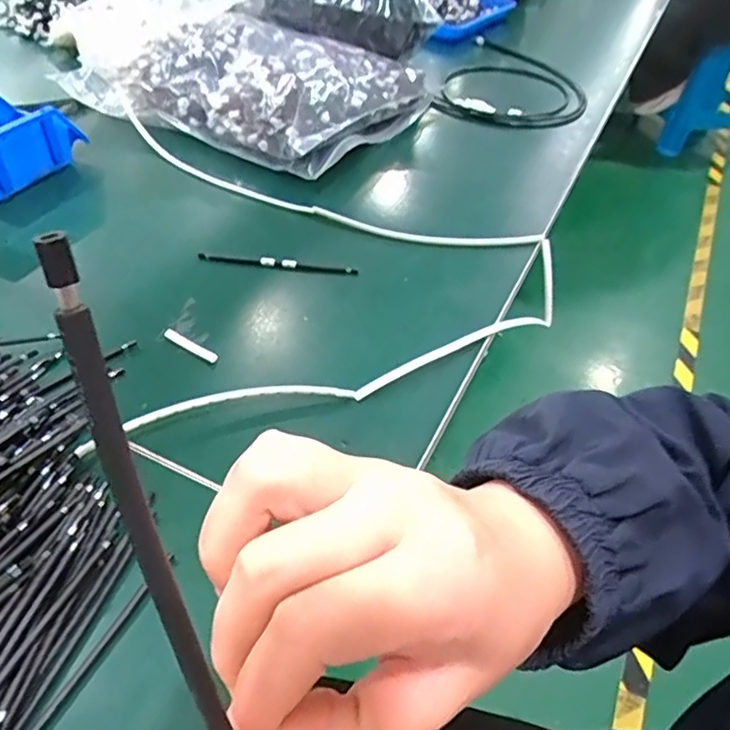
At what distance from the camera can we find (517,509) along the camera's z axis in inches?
9.00

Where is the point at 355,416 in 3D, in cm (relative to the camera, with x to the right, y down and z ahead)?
(-0.8, 4.1, 48.5)

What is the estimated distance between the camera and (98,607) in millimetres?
370

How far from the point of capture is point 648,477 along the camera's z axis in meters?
0.251

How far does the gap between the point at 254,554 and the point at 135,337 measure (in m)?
0.408

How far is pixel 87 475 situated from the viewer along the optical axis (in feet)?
1.329

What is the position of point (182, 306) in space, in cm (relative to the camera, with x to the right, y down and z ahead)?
(-16.8, -5.4, 56.0)

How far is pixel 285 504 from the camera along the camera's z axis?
0.167 metres

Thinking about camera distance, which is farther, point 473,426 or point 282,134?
point 473,426

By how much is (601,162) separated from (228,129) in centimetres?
190.1

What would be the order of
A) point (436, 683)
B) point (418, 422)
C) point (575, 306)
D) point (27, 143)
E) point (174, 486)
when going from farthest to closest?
point (575, 306), point (27, 143), point (418, 422), point (174, 486), point (436, 683)

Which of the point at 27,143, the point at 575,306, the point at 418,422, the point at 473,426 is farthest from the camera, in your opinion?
the point at 575,306

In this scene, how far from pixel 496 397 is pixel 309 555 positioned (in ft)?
4.310

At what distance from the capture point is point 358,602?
147 millimetres

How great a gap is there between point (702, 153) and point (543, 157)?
80.96 inches

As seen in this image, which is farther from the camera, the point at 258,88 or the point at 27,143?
the point at 258,88

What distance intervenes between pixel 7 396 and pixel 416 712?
1.117 feet

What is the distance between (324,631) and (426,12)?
2.940 ft

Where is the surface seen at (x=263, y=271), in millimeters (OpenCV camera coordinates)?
(-100, -93, 603)

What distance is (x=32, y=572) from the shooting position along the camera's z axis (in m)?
0.344

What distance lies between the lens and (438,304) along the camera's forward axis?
0.587 metres

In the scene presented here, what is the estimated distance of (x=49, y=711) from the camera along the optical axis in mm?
322

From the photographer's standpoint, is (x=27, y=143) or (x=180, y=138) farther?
(x=180, y=138)
